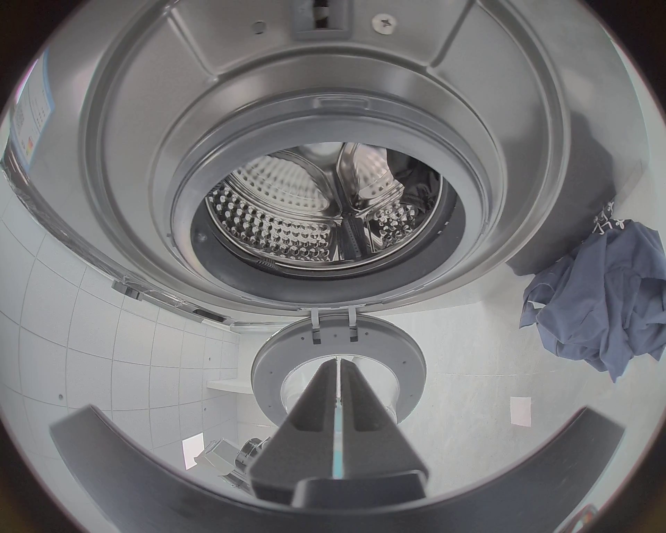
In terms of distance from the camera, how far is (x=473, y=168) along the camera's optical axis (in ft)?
0.27

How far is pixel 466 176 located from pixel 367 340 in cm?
33.9

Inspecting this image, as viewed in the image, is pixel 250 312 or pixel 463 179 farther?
pixel 250 312

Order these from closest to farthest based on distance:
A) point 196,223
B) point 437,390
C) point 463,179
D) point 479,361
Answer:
point 463,179, point 196,223, point 479,361, point 437,390

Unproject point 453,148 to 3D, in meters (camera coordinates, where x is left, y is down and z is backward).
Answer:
(-0.063, -0.062, -0.074)

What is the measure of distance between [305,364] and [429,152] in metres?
0.41

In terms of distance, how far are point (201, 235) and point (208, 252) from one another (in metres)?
0.03

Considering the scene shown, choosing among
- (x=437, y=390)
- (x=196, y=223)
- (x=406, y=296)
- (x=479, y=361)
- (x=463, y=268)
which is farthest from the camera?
(x=437, y=390)

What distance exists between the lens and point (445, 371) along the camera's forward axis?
620 millimetres

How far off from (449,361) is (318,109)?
852 millimetres

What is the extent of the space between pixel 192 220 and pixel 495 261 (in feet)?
1.11

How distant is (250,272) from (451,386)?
820 millimetres

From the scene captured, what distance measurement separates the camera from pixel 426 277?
240mm

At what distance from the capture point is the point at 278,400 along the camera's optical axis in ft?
1.25

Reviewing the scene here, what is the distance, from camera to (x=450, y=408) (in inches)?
21.19

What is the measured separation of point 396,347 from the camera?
14.23 inches

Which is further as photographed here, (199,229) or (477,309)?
(477,309)

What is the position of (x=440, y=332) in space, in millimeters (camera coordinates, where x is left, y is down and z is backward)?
(-463, 287, -692)

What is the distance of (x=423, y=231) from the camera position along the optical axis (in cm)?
25.6

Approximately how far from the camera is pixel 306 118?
0.06m

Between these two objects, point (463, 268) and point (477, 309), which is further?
point (477, 309)

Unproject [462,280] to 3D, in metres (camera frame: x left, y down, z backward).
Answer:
(-0.217, 0.024, -0.264)

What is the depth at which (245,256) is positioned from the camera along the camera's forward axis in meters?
0.28
